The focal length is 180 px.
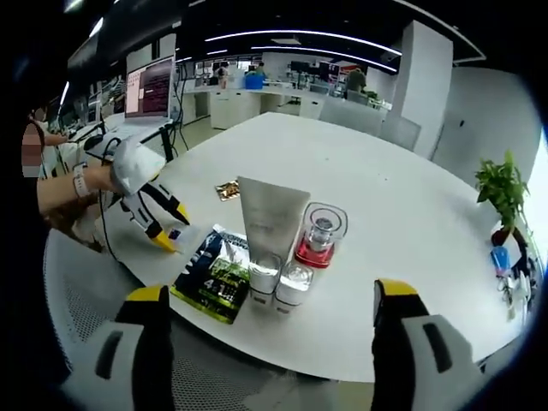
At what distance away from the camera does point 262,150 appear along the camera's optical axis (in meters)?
0.611

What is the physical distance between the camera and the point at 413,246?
0.316m

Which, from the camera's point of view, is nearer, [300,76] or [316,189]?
[316,189]

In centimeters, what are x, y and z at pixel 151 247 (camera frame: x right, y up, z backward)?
(-23.4, -8.2, -28.5)

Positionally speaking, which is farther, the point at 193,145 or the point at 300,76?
the point at 300,76

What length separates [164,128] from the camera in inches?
18.31

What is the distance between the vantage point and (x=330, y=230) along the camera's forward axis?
14.4cm

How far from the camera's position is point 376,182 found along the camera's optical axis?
50.6 centimetres

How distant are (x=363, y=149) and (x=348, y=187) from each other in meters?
0.374

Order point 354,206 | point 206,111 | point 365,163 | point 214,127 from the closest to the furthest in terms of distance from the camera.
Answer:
point 354,206 < point 365,163 < point 214,127 < point 206,111

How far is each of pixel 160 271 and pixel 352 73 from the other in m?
4.287

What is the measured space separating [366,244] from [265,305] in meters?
0.237

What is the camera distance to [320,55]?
363.6cm

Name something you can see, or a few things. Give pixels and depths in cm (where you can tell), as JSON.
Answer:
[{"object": "gold sachet", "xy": [227, 190], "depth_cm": 42.9}, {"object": "potted plant", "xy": [501, 193]}, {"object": "small clear bottle", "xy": [294, 285]}, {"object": "tall silver tube", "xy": [272, 227], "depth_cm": 15.6}, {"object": "clear jar", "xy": [319, 235]}]

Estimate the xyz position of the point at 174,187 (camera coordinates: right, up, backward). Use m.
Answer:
(-0.261, 0.046, -0.429)

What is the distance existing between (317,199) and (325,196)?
27mm

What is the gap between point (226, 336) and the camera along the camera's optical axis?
19.1 cm

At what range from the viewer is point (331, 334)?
7.73 inches
